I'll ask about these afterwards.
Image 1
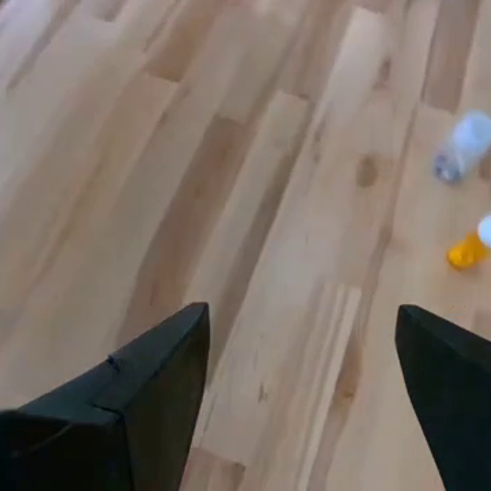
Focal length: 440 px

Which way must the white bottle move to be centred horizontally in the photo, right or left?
left
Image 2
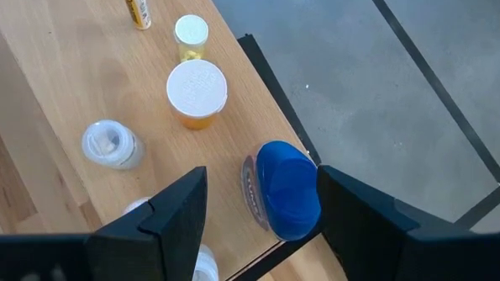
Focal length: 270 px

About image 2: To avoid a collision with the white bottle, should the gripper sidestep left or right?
right
